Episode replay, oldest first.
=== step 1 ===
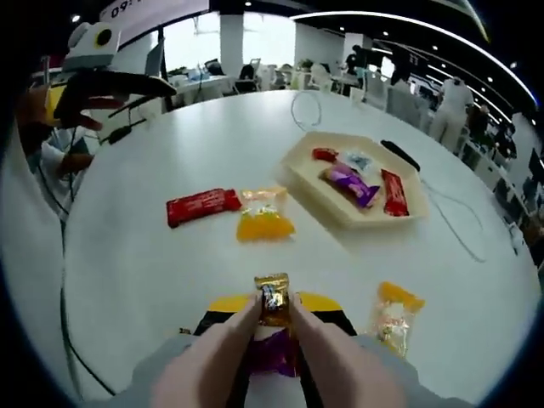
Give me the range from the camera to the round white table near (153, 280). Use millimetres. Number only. 132
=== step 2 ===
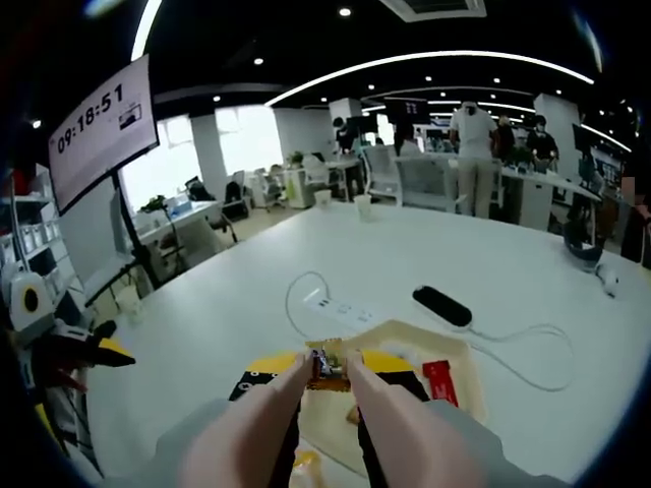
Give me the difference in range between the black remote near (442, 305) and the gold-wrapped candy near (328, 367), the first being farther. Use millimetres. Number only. 205
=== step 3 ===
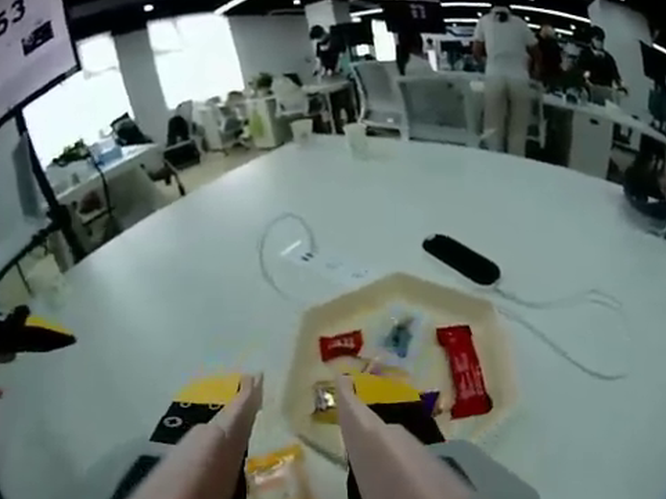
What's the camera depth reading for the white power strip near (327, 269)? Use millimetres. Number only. 394
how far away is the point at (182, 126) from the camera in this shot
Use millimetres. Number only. 2093
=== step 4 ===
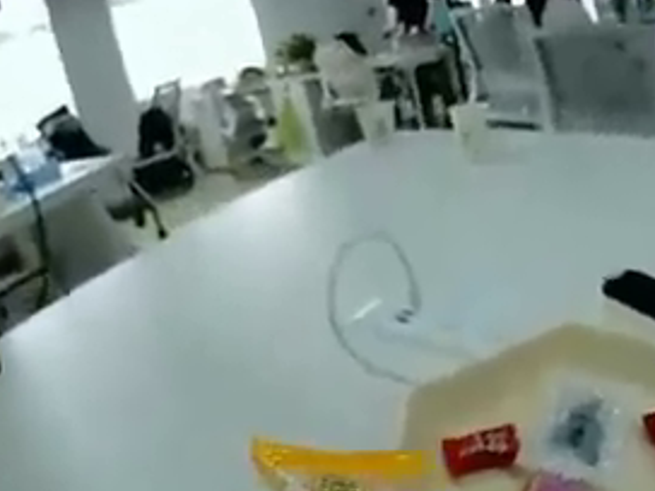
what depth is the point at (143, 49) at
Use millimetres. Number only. 4662
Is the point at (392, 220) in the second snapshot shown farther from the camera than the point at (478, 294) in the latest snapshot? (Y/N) Y
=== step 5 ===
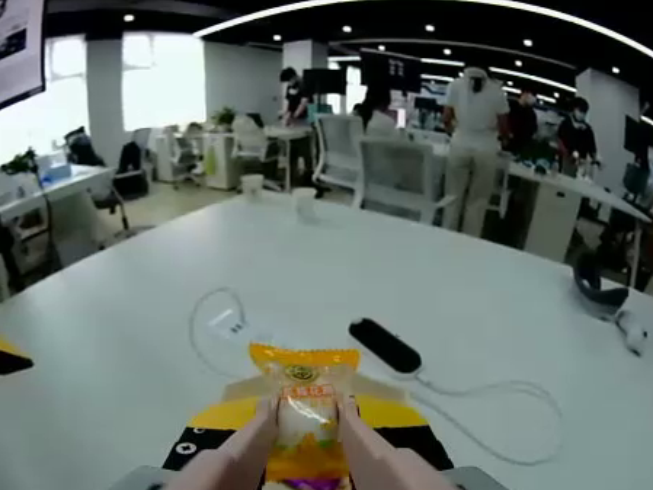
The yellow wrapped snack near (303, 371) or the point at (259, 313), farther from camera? point at (259, 313)
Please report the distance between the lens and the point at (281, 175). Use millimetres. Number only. 4160
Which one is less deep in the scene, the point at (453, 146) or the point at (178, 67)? point at (453, 146)
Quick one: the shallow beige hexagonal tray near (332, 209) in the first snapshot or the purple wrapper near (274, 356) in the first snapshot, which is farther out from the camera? shallow beige hexagonal tray
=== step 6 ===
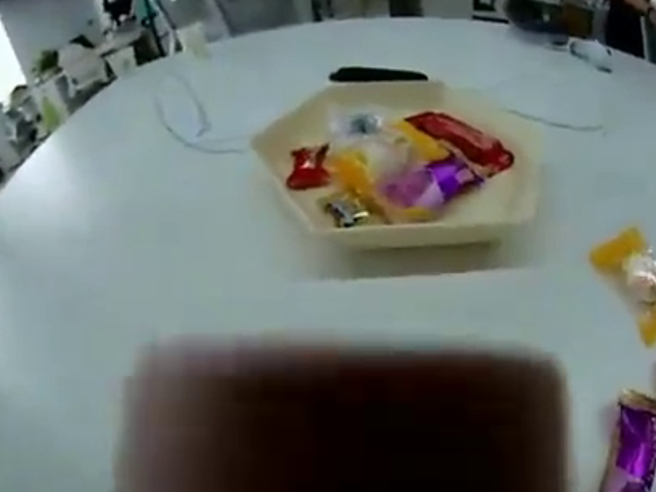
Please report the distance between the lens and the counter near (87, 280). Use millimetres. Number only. 212
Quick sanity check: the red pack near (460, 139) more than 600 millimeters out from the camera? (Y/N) N
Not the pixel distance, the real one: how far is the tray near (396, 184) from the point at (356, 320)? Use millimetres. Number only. 87
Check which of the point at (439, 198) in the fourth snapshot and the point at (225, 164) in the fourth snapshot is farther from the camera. point at (225, 164) in the fourth snapshot
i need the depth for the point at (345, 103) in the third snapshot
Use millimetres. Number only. 4006
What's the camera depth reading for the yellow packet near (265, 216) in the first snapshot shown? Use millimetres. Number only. 167
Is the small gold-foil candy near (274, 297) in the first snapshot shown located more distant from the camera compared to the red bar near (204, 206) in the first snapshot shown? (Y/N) N
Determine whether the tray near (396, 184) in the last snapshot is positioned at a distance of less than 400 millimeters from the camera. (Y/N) Y
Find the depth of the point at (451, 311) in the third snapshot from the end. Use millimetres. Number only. 403
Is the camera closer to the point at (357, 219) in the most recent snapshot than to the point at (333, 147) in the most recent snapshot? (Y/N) Y
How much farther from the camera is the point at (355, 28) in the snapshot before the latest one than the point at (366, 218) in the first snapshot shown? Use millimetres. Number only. 4645
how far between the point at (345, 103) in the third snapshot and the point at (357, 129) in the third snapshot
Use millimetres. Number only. 3793
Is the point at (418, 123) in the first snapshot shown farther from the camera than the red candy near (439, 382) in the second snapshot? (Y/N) Y
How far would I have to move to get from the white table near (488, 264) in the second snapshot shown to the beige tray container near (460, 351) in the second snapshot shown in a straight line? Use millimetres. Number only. 284
